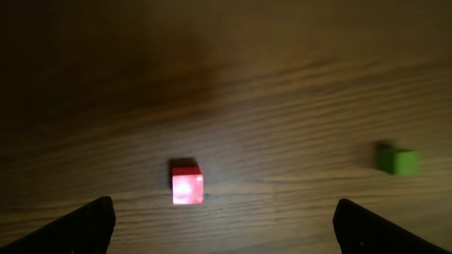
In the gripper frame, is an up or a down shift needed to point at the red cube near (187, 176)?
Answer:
down
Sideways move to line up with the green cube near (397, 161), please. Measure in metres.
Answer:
0.181m to the right
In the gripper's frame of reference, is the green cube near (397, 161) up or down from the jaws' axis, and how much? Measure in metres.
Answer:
0.067m down
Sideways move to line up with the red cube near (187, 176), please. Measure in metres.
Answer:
0.035m to the left
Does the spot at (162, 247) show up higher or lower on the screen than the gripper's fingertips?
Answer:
lower
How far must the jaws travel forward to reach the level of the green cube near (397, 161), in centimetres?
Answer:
14.4cm
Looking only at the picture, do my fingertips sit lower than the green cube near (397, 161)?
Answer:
yes
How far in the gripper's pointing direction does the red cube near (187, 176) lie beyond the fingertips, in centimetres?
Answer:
8.5cm
